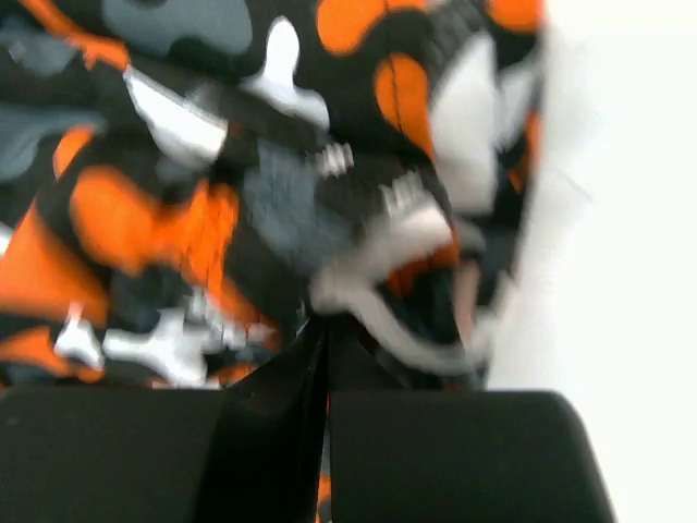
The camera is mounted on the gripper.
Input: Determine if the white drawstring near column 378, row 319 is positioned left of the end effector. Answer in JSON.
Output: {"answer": false}
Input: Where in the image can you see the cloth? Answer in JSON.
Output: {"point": [218, 218]}
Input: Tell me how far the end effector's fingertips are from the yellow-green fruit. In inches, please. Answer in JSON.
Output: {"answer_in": null}
